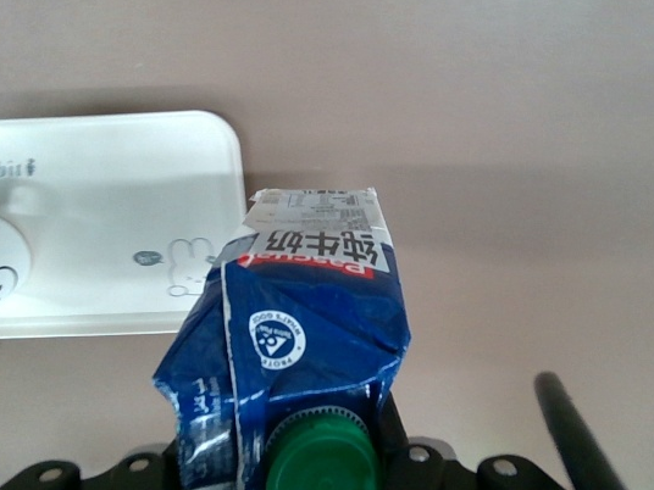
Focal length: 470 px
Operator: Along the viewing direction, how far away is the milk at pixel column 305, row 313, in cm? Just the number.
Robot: 13.8
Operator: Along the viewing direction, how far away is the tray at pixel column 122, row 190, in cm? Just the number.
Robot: 43.4
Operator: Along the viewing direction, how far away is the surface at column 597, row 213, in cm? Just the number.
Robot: 44.7
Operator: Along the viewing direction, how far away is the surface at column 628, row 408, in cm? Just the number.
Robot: 54.2
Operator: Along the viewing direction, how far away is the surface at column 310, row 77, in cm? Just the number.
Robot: 39.9
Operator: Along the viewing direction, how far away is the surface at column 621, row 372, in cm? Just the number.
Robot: 52.1
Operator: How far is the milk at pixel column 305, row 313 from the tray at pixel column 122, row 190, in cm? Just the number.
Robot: 35.4
